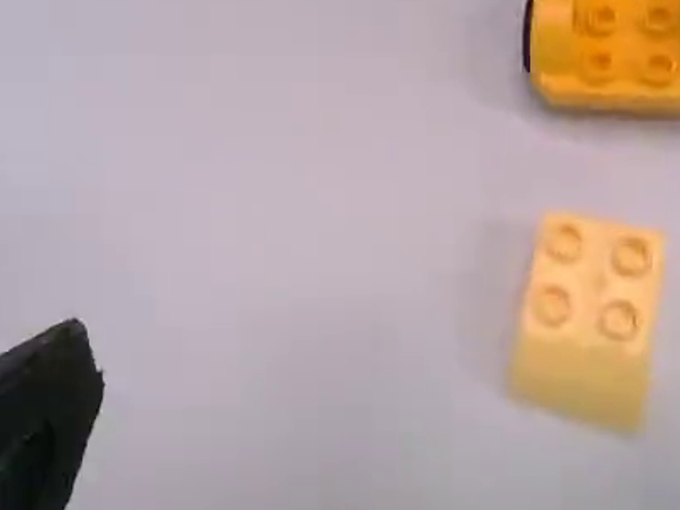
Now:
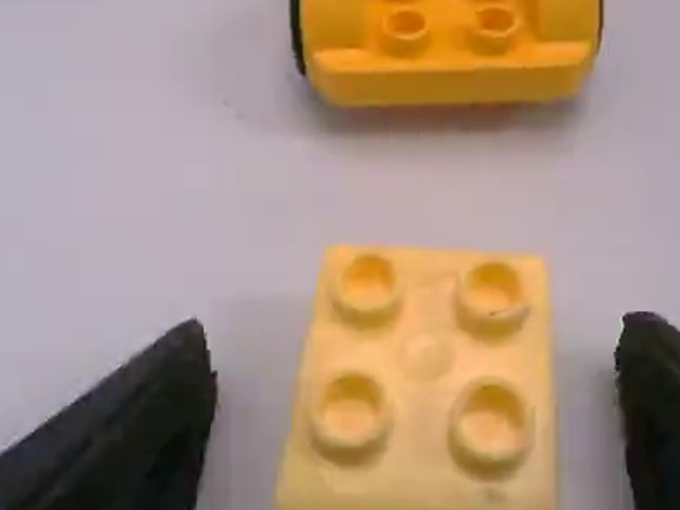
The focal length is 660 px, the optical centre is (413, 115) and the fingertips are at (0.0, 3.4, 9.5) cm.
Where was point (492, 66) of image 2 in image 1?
[655, 94]
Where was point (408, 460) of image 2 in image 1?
[579, 328]
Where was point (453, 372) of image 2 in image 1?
[606, 292]
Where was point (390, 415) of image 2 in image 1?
[573, 307]
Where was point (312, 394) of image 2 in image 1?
[535, 292]
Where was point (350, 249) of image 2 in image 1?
[557, 220]
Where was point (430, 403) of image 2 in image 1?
[592, 305]
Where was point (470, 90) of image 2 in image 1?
[639, 105]
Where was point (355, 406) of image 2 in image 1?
[557, 300]
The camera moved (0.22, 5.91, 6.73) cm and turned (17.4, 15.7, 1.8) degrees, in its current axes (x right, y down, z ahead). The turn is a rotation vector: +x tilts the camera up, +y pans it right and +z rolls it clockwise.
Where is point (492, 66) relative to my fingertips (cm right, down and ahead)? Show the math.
Match in image 1: (655, 94)
Lens distortion: small
Corrected for the turn = (655, 94) rotated by (-17.4, -15.7, -1.8) degrees = (470, 291)
Disparity in y = 291 − 66 = 225 px
Pixels from centre = 291 − 115 = 176 px
Depth = (focal length × move down − pixels from centre × move ahead) ÷ disparity = (660 × 5.91 − 176 × 6.73) ÷ 225 = (3900.6 − 1184.48) ÷ 225 = 2716.12 ÷ 225 = 12.1 cm
Right of the camera = (x − centre x) × depth ÷ focal length = (492 − 413) × 12.1 ÷ 660 = 1.4 cm
Down from the camera = (y − centre y) × depth ÷ focal length = (66 − 115) × 12.1 ÷ 660 = -0.9 cm
From the fingertips = (right, down, depth) − fingertips = (1.4, -0.9, 12.1) − (0.0, 3.4, 9.5) = (1.4, -4.3, 2.6) cm
Would the fingertips close on that exact spot? no
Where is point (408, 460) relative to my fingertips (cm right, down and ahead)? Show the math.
Match in image 1: (579, 328)
Lens distortion: small
Corrected for the turn = (579, 328) rotated by (-17.4, -15.7, -1.8) degrees = (416, 566)
Disparity in y = 566 − 460 = 106 px
Pixels from centre = 566 − 115 = 451 px
Depth = (focal length × move down − pixels from centre × move ahead) ÷ disparity = (660 × 5.91 − 451 × 6.73) ÷ 106 = (3900.6 − 3035.23) ÷ 106 = 865.37 ÷ 106 = 8.2 cm
Right of the camera = (x − centre x) × depth ÷ focal length = (408 − 413) × 8.2 ÷ 660 = -0.1 cm
Down from the camera = (y − centre y) × depth ÷ focal length = (460 − 115) × 8.2 ÷ 660 = 4.3 cm
From the fingertips = (right, down, depth) − fingertips = (-0.1, 4.3, 8.2) − (0.0, 3.4, 9.5) = (-0.1, 0.9, -1.3) cm
Would the fingertips close on that exact spot? yes
